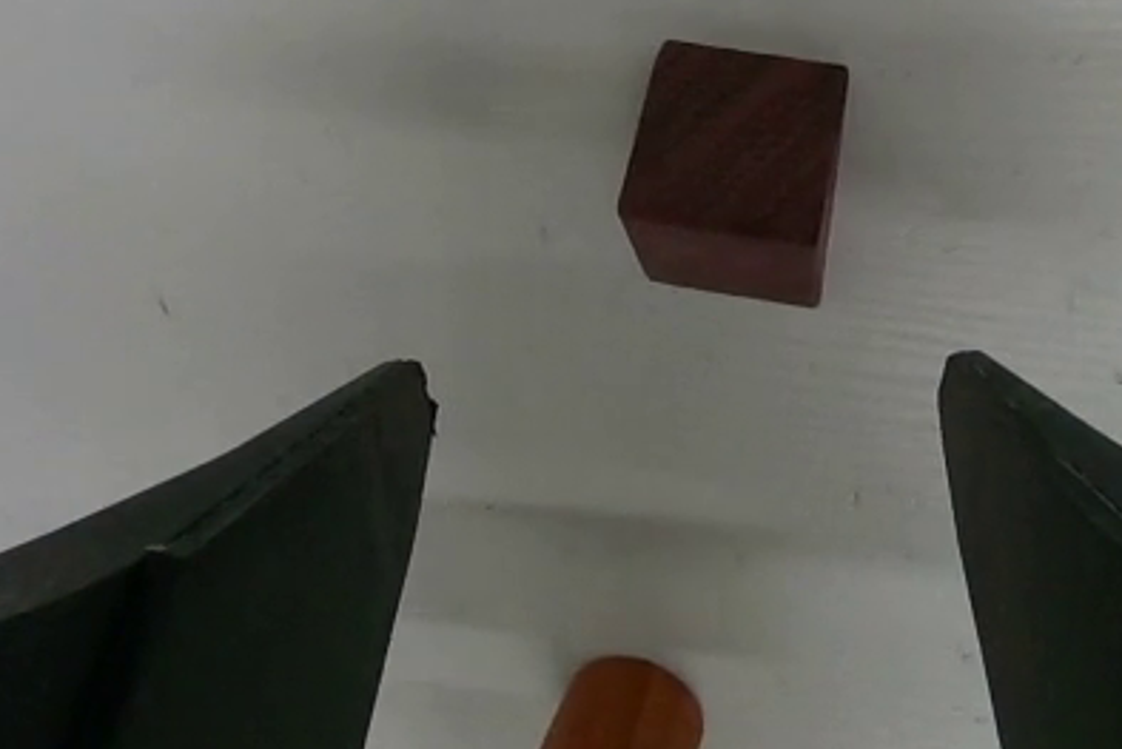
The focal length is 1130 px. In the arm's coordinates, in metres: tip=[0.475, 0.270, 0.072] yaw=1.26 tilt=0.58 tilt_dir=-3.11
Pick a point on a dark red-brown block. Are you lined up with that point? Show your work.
Dark red-brown block: at (733, 166)
Spot straight below the gripper: (734, 290)
Gap right in the picture ≈ 0.001 m
Gap up in the picture ≈ 0.022 m
Picture right, in the arm's axes = (cos(yaw), sin(yaw)) = (cos(1.26), sin(1.26)) = (0.306, 0.952)
Picture up, in the arm's axes = (-sin(yaw), cos(yaw)) = (-0.952, 0.306)
Move = gap right × picture right + gap up × picture up = 0.001 × (0.306, 0.952) + 0.022 × (-0.952, 0.306) = (-0.021, 0.008) m
Target = tip + move = (0.475, 0.270) + (-0.021, 0.008) = (0.454, 0.278) m
Distance to move = √((-0.021)² + 0.008²) = 0.022 m
Lined up (within 0.02 m)? 0.022 ≥ 0.02, so no
